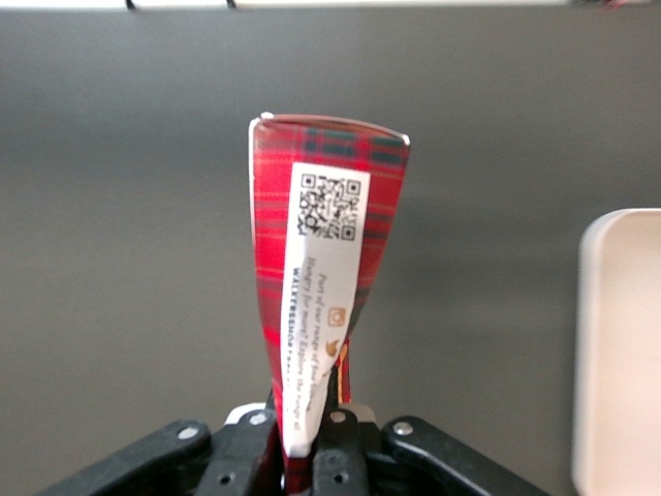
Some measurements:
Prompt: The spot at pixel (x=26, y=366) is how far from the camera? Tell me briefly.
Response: It's about 35.8 cm away.

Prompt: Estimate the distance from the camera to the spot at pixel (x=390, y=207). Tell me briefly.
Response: Its depth is about 10.1 cm.

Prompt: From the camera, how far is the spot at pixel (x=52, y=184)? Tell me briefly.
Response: It's 34.9 cm away.

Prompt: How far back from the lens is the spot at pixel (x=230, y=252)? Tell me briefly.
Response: About 34.8 cm from the camera.

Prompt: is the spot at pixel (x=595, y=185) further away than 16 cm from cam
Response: Yes.

